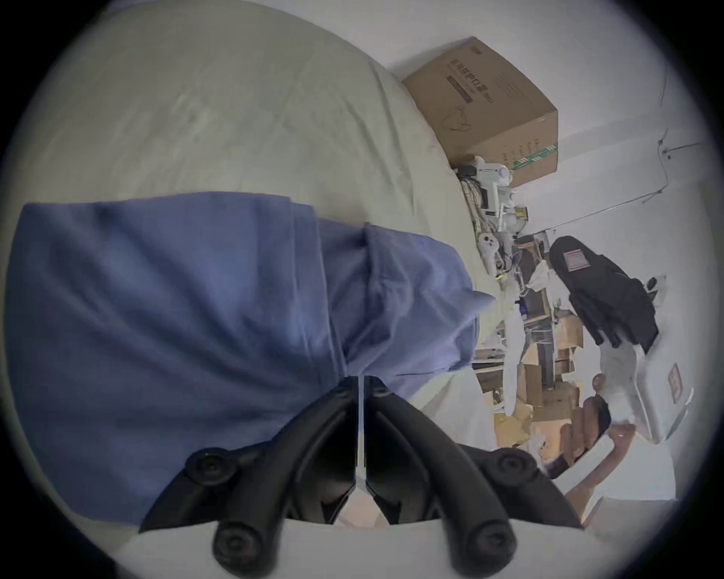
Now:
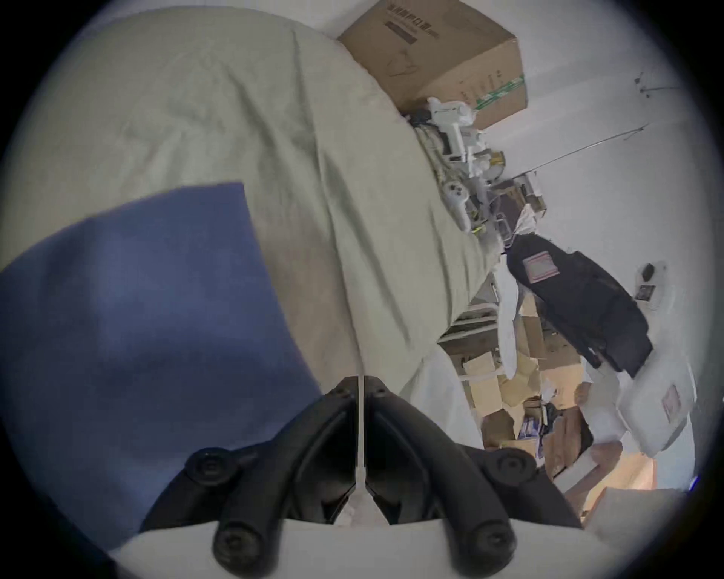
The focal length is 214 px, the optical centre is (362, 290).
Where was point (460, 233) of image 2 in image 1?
[487, 278]
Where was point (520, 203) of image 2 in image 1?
[536, 259]
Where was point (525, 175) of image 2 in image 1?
[545, 233]
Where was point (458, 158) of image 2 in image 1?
[493, 213]
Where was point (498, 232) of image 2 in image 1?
[516, 280]
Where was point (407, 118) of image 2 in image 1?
[455, 171]
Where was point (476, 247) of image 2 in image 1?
[498, 292]
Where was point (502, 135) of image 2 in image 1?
[529, 193]
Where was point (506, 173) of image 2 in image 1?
[527, 229]
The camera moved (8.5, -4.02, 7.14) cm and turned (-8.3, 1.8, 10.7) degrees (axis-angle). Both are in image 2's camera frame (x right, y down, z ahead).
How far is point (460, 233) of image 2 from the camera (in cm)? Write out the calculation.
Match in image 1: (487, 278)
Lens distortion: too large to triangulate
Depth ≈ 47.1 cm
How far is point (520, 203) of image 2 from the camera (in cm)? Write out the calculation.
Match in image 1: (536, 259)
Lens distortion: too large to triangulate
Depth ≈ 176.0 cm
